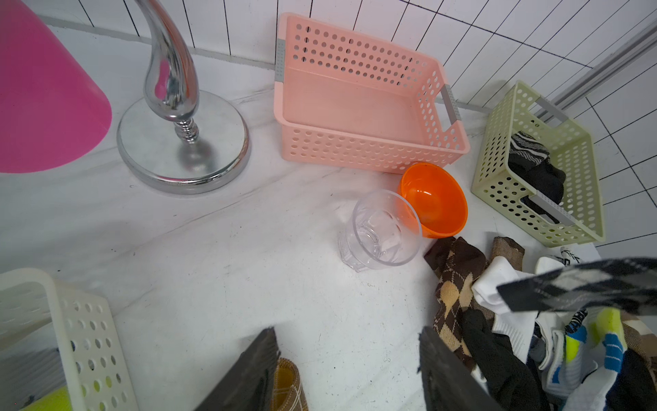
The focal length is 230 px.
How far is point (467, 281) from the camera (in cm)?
31.2
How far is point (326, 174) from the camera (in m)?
0.354
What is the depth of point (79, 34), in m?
0.314
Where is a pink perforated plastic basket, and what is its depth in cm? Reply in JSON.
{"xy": [355, 150], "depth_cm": 32.9}
